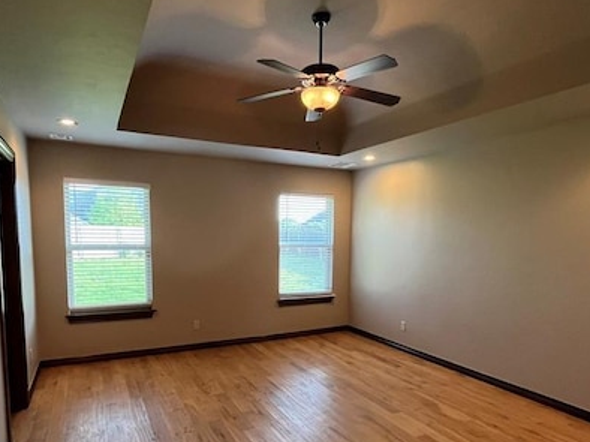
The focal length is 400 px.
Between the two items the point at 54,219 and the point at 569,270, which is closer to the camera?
the point at 569,270

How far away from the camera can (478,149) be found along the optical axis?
163 inches

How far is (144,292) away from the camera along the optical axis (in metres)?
4.47

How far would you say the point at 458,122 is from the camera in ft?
11.5

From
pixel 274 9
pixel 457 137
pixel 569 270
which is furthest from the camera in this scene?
pixel 457 137

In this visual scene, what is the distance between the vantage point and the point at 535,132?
12.0ft

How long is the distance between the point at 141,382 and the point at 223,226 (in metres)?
2.05

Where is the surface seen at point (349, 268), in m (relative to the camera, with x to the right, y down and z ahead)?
(0.79, 0.74, 5.84)

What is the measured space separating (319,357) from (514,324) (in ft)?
6.75

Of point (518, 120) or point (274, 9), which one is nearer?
point (274, 9)

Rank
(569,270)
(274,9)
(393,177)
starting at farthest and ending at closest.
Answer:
(393,177) → (569,270) → (274,9)

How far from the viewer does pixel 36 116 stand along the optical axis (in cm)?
319

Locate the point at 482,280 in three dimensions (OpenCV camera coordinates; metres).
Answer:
(1.86, 0.63, 3.99)

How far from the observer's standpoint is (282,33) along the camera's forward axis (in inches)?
120

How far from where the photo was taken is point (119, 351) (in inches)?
168

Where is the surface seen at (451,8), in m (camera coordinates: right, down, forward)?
(1.00, -1.33, 2.80)

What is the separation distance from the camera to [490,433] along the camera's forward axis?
279 centimetres

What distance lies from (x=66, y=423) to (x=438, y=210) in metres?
4.09

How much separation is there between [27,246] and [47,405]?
143cm

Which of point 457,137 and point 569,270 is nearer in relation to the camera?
point 569,270

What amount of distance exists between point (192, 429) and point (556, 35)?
366 centimetres

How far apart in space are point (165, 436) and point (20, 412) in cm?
129

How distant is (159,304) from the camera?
14.8ft
